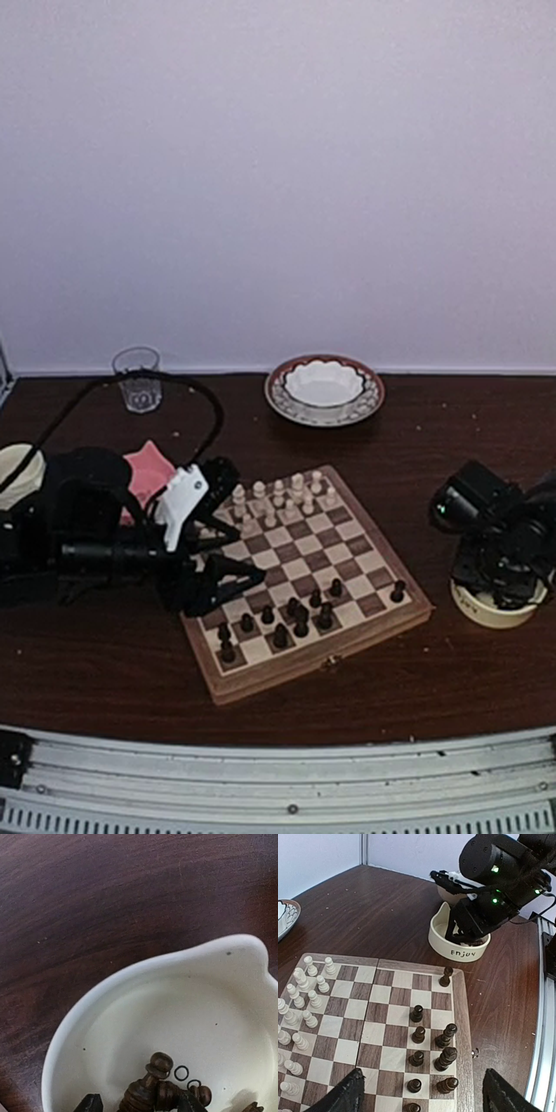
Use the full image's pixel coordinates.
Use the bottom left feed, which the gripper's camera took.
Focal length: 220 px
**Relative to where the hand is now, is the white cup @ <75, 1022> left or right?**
left

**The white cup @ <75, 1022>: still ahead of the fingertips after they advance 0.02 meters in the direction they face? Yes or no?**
No.

